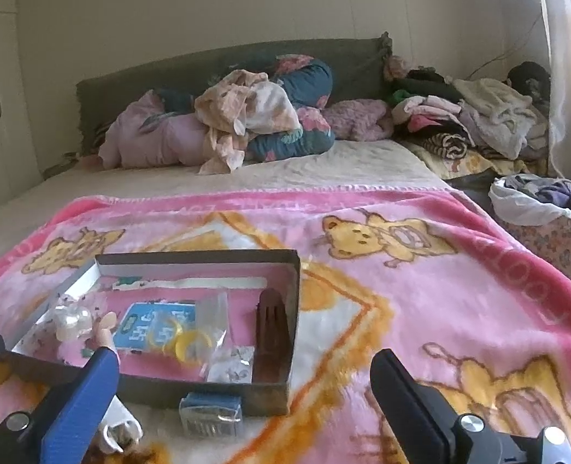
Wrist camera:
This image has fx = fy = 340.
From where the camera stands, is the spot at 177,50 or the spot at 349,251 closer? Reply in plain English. For the spot at 177,50 versus the spot at 349,251, closer to the camera is the spot at 349,251.
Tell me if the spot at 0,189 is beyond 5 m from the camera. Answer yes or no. no
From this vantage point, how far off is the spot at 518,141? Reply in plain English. From where the picture was taken, the spot at 518,141 is about 1.3 m away.
